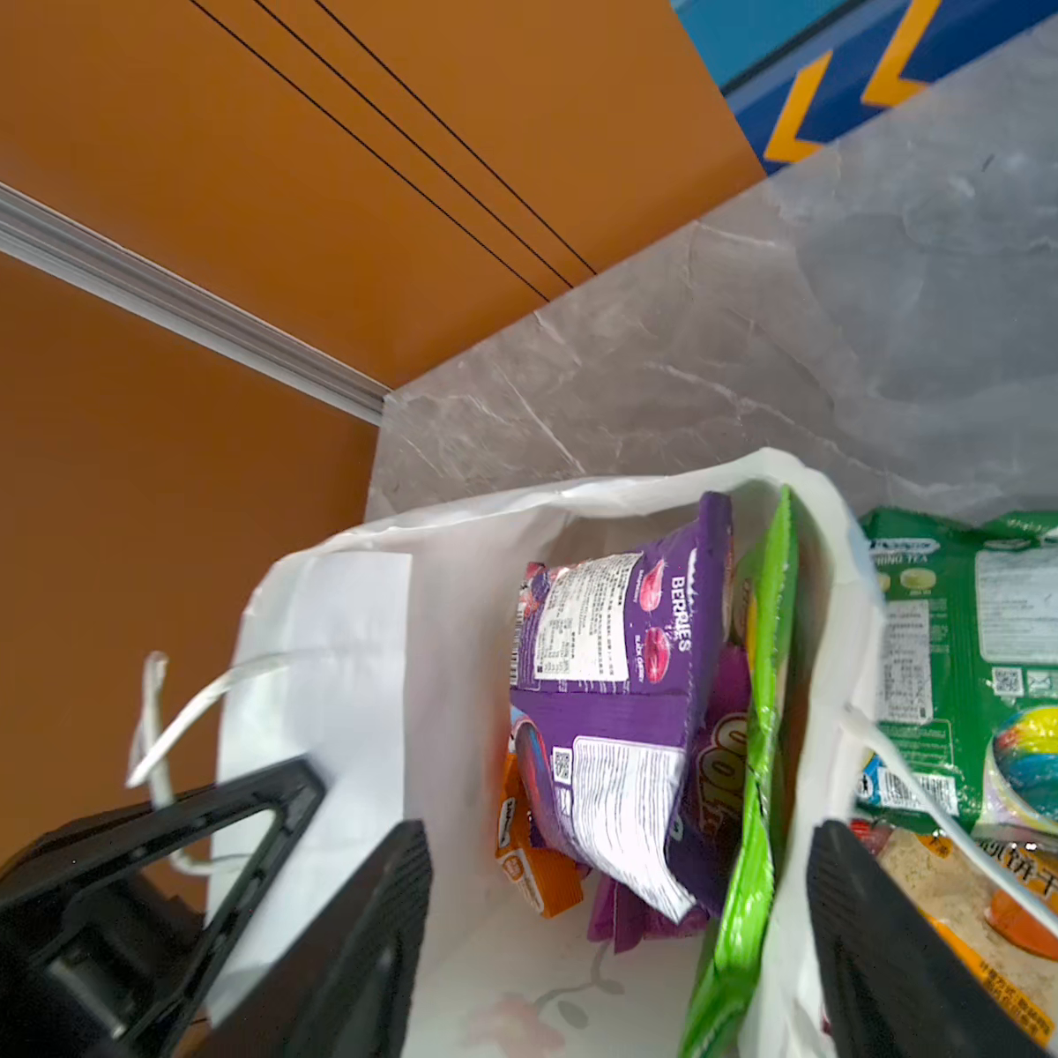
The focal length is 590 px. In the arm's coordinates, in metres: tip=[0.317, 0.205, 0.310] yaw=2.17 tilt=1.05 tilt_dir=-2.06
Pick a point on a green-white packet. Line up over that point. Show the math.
Green-white packet: at (1007, 659)
Where the gripper would land: (945, 808)
Gap right in the picture ≈ 0.037 m
Gap up in the picture ≈ 0.061 m
Picture right, in the arm's axes = (cos(yaw), sin(yaw)) = (cos(2.17), sin(2.17)) = (-0.564, 0.826)
Picture up, in the arm's axes = (-sin(yaw), cos(yaw)) = (-0.826, -0.564)
Move = gap right × picture right + gap up × picture up = 0.037 × (-0.564, 0.826) + 0.061 × (-0.826, -0.564) = (-0.071, -0.004) m
Target = tip + move = (0.317, 0.205) + (-0.071, -0.004) = (0.246, 0.201) m
Distance to move = √((-0.071)² + (-0.004)²) = 0.071 m
Already lined up (within 0.02 m)? 0.071 ≥ 0.02, so no
